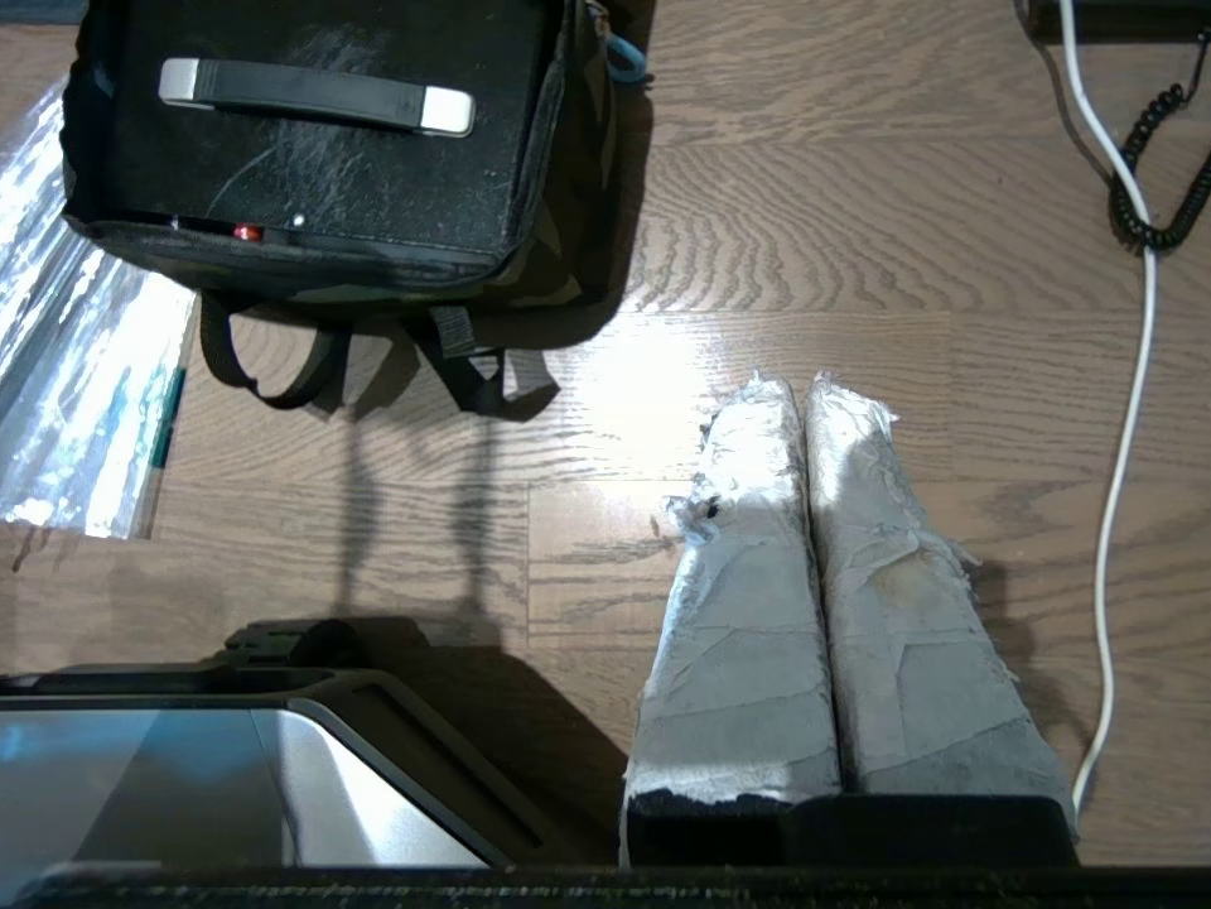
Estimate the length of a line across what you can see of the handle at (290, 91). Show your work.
True size ≈ 19.8 cm
Edges: (161, 77), (473, 113)
Apparent size = sqrt((473 - 161)^2 + (113 - 77)^2) = 314 px
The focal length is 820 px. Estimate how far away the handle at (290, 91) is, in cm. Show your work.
Distance from the camera = focal length * true size / apparent size = 820 * 19.8 / 314 = 51.7 cm
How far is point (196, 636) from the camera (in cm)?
65.3
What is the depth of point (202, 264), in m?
0.500
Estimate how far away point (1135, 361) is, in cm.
62.4
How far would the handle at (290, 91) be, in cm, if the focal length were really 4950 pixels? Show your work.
Distance from the camera = focal length * true size / apparent size = 4950 * 19.8 / 314 = 312.1 cm
